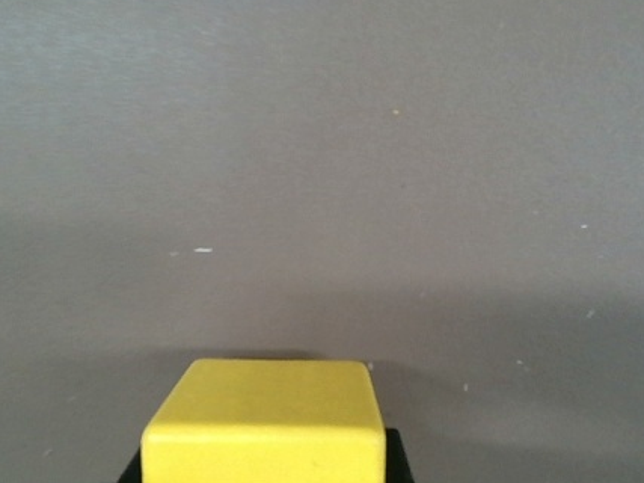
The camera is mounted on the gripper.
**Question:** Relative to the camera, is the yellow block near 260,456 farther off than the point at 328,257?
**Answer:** Nope

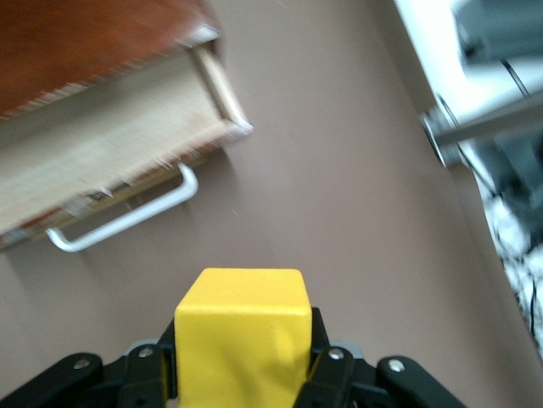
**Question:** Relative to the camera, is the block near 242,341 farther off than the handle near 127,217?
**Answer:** Nope

